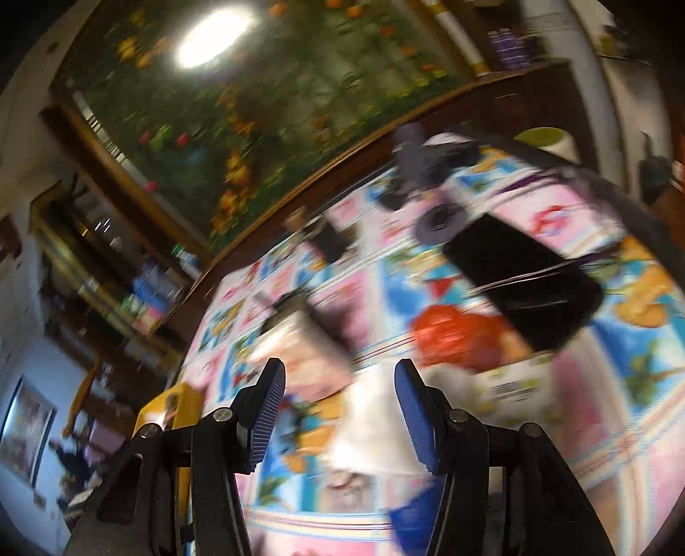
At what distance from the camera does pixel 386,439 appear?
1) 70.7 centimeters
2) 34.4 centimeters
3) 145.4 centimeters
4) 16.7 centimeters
4
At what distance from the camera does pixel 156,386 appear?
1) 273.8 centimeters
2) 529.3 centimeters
1
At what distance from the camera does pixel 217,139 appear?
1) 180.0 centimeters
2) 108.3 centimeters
2
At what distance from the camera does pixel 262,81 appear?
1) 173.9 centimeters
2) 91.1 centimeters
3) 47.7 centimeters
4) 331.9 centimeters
2
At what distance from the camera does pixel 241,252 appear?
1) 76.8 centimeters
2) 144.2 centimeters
2
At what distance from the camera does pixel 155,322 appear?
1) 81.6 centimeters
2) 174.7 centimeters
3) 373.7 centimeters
2
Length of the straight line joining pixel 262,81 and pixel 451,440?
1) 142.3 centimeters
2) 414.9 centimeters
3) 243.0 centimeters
1
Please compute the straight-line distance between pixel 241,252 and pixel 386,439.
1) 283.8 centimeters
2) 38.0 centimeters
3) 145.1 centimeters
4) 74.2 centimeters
3
